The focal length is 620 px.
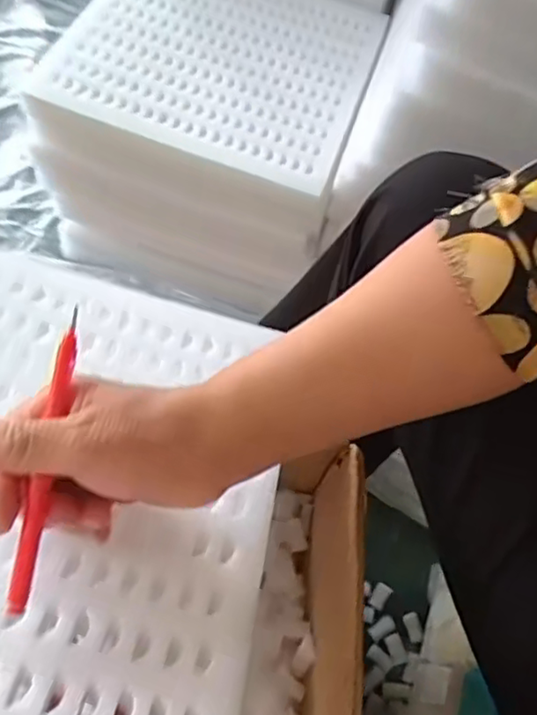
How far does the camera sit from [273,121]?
0.721 metres

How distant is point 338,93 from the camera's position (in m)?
0.766

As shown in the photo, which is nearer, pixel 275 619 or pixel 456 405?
pixel 456 405

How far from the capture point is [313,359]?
0.937 feet

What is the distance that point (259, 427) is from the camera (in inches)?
11.44

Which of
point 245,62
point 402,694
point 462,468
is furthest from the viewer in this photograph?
point 245,62

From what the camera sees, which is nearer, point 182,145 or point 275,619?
point 275,619

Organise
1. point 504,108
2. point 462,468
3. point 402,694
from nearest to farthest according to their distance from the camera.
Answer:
point 462,468 → point 504,108 → point 402,694

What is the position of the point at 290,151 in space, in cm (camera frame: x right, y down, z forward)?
(2.4, -22.7, 69.8)

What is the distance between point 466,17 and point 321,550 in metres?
0.429

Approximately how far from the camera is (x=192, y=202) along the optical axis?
2.408ft

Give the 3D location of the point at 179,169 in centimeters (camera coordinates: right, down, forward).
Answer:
(-9.7, -20.5, 69.9)

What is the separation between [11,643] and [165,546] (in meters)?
0.085

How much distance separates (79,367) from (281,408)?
0.180m

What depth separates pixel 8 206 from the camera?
923mm

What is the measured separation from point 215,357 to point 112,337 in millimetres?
71

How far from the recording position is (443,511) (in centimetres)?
45.3

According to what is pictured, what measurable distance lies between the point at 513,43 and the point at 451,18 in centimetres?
5.3

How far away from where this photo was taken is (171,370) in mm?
424

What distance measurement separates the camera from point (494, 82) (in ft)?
1.652

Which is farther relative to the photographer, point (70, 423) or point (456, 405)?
point (456, 405)

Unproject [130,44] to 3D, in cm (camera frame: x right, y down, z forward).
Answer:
(-16.3, -37.1, 76.9)

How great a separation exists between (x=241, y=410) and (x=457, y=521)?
245 millimetres
